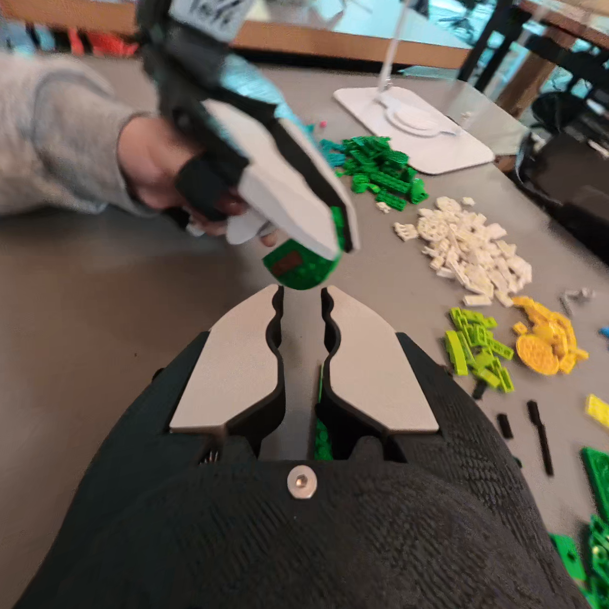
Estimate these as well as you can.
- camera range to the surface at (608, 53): 109.7 centimetres
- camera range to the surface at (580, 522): 14.8 centimetres
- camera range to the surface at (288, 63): 44.5 centimetres
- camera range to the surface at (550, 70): 187.5 centimetres
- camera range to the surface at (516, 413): 17.8 centimetres
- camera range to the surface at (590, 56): 113.4 centimetres
